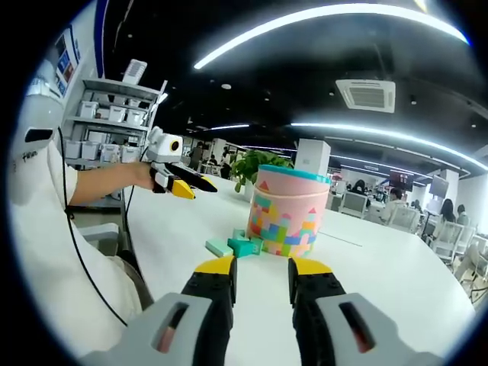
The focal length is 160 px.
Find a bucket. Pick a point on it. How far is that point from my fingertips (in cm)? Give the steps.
Where the fingertips would meet: at (269, 251), depth ≈ 12.8 cm
Bucket: at (290, 220), depth ≈ 34.4 cm
Forward = object depth - fingertip depth = 34.4 - 12.8 = 21.6 cm
Right of the fingertips ≈ 6.4 cm
Down from the fingertips ≈ 2.2 cm
Distance = √(forward² + right² + down²) = √(21.6² + 6.4² + 2.2²) = 22.6 cm
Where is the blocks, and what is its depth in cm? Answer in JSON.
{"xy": [236, 246], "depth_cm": 31.9}
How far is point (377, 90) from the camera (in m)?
1.51
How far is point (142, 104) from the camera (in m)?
2.25
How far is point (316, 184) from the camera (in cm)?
33.7
